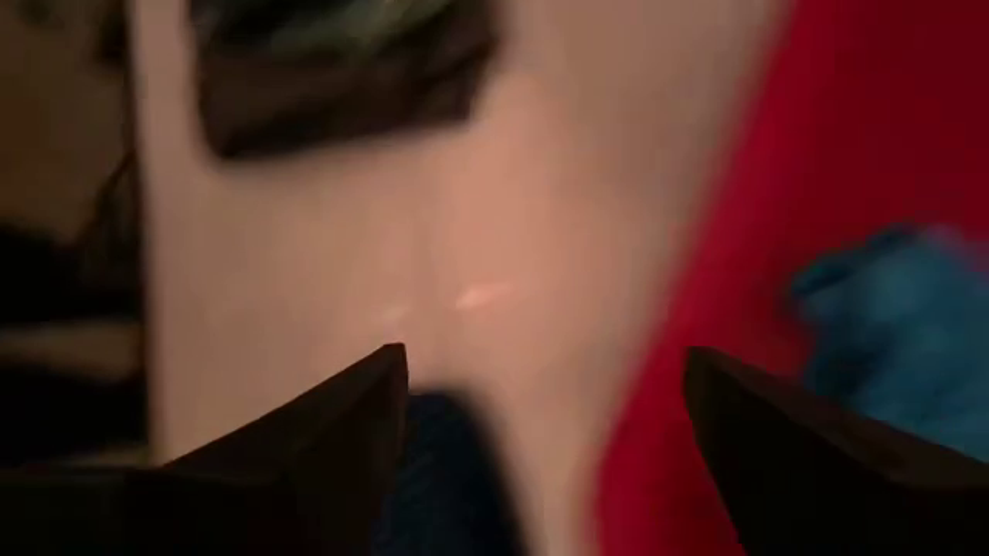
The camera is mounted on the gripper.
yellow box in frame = No
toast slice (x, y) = Toast slice not found
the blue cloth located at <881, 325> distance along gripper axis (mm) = 156
